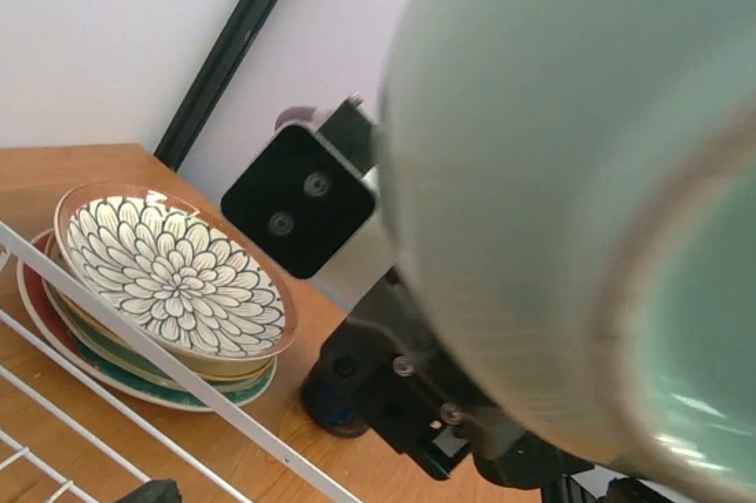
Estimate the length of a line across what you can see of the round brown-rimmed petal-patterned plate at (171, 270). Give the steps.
Physical size ≈ 19.8 cm
Opposite edges: (70, 191), (280, 351)
Apparent size = √((280 − 70)² + (351 − 191)²) = 264 px
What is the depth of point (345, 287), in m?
0.188
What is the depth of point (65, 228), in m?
0.377
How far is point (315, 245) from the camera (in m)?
0.180
